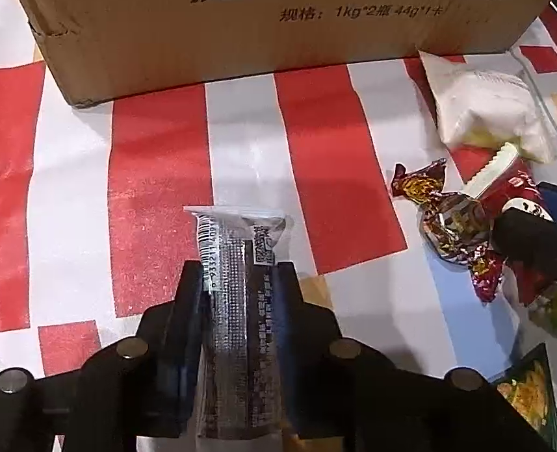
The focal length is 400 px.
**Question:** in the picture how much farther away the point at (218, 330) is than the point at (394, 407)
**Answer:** How much farther the point at (218, 330) is than the point at (394, 407) from the camera: 45 mm.

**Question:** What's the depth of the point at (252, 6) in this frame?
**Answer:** From where the picture was taken, the point at (252, 6) is about 114 mm away.

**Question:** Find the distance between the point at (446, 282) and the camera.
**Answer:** In this image, the depth of the point at (446, 282) is roughly 141 mm.

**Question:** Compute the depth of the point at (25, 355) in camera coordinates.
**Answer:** From the lens, the point at (25, 355) is about 110 mm away.

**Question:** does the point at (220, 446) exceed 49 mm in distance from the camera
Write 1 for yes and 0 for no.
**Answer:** 1

